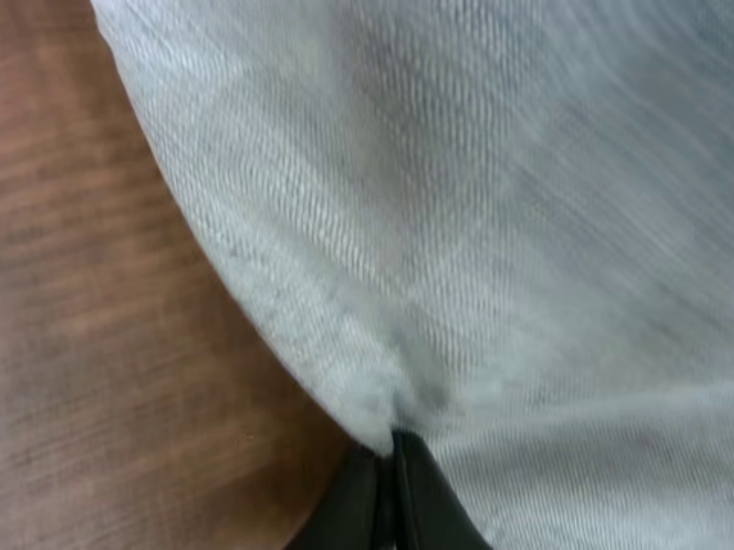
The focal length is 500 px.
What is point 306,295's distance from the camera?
9.7 cm

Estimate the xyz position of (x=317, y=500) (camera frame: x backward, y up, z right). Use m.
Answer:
(-0.100, -0.045, -0.010)

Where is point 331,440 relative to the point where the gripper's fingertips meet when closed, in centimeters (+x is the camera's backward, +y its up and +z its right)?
(-0.6, 0.1, -1.3)

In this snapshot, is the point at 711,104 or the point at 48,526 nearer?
the point at 48,526

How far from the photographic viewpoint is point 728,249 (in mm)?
118

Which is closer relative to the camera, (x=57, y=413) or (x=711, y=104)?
(x=57, y=413)

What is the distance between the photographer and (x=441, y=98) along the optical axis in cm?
10.0

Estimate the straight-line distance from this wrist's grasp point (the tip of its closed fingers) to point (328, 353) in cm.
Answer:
2.3

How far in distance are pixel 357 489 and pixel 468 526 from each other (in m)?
0.017

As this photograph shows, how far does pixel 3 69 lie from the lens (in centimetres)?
8.5

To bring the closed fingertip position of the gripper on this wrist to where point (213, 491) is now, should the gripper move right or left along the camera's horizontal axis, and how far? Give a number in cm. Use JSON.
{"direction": "left", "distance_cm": 3.4}

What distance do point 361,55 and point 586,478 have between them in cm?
10.6

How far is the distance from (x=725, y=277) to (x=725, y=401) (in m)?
0.032

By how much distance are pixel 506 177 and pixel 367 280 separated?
37mm

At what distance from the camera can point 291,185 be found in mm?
95

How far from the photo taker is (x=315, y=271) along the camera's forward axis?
0.317 ft

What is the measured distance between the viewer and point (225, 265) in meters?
0.094

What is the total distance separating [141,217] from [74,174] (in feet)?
0.042

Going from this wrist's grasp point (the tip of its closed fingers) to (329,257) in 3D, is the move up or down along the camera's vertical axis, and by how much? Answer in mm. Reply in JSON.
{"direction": "up", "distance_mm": 38}

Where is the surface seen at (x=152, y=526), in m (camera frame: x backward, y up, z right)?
(-0.093, -0.046, -0.039)

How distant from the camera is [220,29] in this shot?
0.089 meters

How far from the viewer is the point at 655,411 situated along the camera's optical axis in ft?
0.379

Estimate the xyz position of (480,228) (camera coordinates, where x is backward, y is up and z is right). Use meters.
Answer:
(-0.104, 0.010, 0.024)

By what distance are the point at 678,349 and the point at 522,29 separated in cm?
8.3
